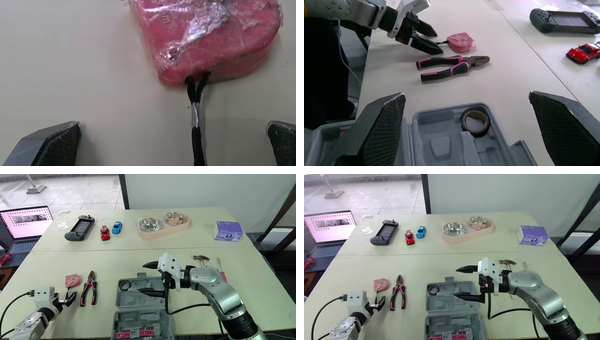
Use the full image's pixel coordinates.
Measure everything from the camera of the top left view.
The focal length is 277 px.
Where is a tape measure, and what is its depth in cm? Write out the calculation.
Location: (206, 10)
Edges: (141, 32), (281, 10)
Size in pixels = sqrt((281 - 141)^2 + (32 - 10)^2) = 142 px
Real size: about 5.6 cm
Depth = focal length * real size / size in pixels = 277 * 5.6 / 142 = 10.9 cm
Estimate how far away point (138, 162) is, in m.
0.09
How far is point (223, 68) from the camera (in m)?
0.10
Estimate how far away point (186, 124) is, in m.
0.10
